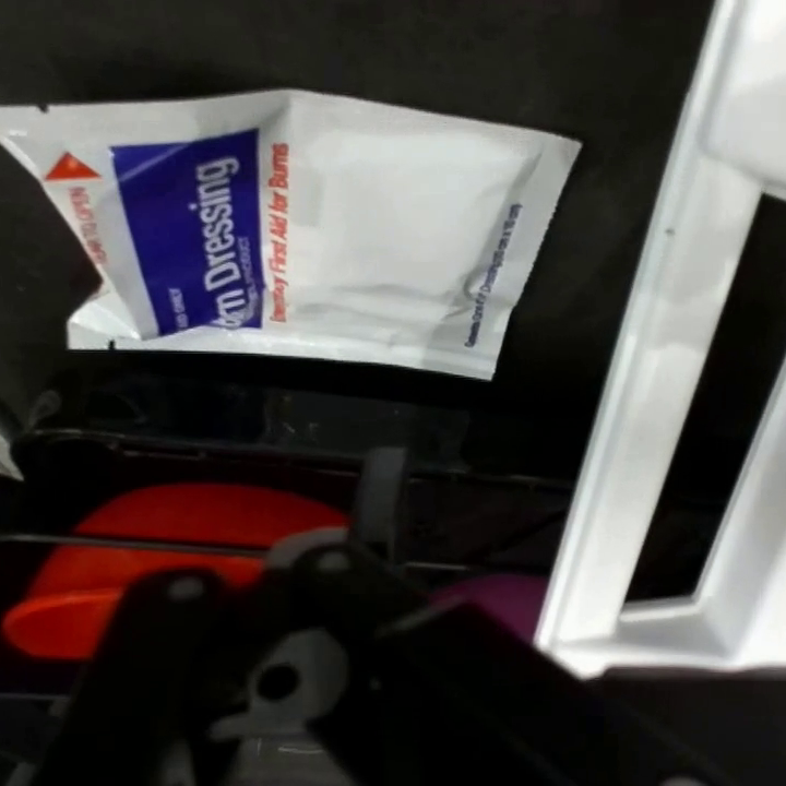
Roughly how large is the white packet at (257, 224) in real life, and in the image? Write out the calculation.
Physical size ≈ 12.6 cm
Edge pixels: (59, 210), (538, 245)
Apparent size = √((538 − 59)² + (245 − 210)²) = 480 px
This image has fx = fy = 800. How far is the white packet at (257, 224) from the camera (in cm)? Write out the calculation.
Depth = focal length × physical size / apparent size = 800 × 12.6 / 480 = 21.0 cm
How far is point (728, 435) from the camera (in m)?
0.324
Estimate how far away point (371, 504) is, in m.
0.131
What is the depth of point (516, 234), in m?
0.233
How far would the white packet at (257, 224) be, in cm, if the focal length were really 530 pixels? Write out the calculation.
Depth = focal length × physical size / apparent size = 530 × 12.6 / 480 = 13.9 cm
